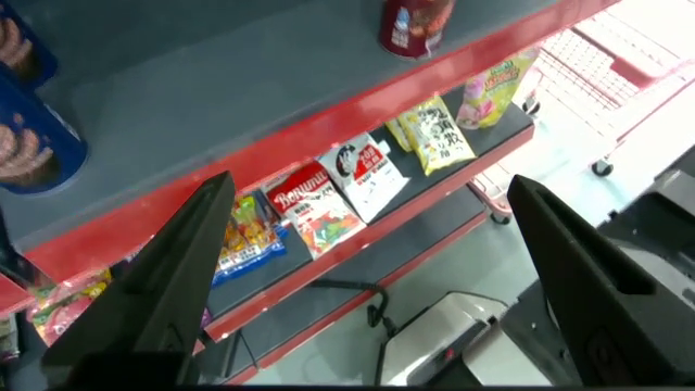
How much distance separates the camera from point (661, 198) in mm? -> 395 millimetres.
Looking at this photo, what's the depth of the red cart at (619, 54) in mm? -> That's 685 millimetres.
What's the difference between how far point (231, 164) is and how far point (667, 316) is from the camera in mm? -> Roughly 227 millimetres farther from the camera.
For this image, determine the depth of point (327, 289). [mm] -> Approximately 1051 millimetres.
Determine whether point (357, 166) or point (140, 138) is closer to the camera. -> Point (140, 138), I think.
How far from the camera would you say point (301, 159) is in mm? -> It's roughly 333 millimetres from the lens.
